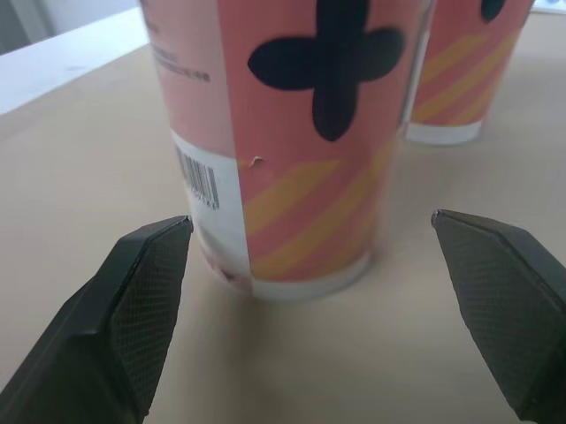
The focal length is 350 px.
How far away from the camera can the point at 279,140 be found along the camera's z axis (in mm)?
74

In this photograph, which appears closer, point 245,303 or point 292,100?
point 292,100

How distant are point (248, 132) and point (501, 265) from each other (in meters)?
0.058

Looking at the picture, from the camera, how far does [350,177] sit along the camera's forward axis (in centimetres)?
8.5

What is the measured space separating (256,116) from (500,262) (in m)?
0.058

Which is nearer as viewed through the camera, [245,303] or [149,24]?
[149,24]

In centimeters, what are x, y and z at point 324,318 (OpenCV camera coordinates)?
(1.2, 3.2, 10.5)

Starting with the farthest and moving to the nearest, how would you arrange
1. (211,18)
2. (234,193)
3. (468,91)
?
(468,91)
(234,193)
(211,18)

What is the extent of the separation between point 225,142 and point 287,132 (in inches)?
0.57

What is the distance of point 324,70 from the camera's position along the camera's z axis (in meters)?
0.065

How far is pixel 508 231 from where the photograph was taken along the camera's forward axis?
0.072 meters

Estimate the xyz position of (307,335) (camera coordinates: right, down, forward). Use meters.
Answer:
(0.007, 0.036, 0.101)

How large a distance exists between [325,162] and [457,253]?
4.2cm

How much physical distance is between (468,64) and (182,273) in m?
0.154

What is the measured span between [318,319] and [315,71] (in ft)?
0.233

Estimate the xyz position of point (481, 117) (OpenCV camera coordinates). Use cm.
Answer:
(10.6, -5.1, 18.4)

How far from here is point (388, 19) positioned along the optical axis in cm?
6.4

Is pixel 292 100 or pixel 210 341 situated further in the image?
pixel 210 341

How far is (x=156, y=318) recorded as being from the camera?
0.072 meters

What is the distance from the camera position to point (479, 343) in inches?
3.06

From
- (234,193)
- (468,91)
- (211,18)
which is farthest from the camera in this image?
(468,91)

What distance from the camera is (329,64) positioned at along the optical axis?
0.065 meters

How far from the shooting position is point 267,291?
0.364ft
